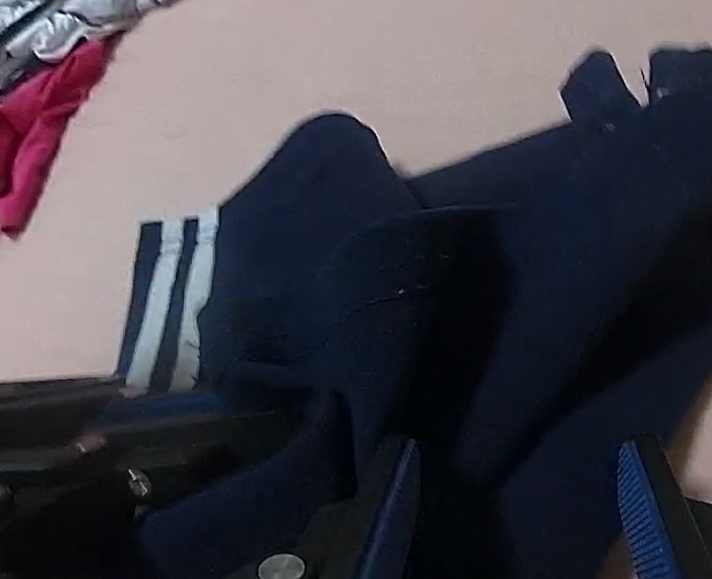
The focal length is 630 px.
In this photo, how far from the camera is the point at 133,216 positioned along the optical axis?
0.347 m

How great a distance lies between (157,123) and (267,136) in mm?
121

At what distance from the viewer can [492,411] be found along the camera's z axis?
150 millimetres

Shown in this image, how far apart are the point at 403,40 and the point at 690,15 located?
0.448 feet

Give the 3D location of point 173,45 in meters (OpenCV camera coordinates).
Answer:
(-0.148, -0.180, 0.443)

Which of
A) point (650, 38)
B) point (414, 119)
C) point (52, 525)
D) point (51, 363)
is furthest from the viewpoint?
point (51, 363)

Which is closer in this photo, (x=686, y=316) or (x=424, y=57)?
(x=686, y=316)

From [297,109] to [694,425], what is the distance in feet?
0.779

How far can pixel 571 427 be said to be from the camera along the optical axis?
147 millimetres

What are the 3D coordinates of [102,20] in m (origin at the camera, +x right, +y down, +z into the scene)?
(-0.245, -0.235, 0.505)

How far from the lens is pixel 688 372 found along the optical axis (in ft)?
0.473

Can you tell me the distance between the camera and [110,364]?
0.298 m

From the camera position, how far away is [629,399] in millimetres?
145

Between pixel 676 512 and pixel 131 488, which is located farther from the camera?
pixel 131 488

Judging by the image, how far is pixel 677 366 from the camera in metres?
0.145

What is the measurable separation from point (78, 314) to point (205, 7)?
0.846 feet

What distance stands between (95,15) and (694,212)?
536mm

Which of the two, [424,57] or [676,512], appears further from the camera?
[424,57]

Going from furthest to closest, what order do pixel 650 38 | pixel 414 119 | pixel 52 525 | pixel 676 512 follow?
1. pixel 414 119
2. pixel 650 38
3. pixel 52 525
4. pixel 676 512

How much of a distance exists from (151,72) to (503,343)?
1.275 feet

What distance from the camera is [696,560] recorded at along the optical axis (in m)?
0.074

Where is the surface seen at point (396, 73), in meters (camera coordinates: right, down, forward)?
(0.015, -0.099, 0.279)

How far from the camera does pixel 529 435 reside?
0.149 metres
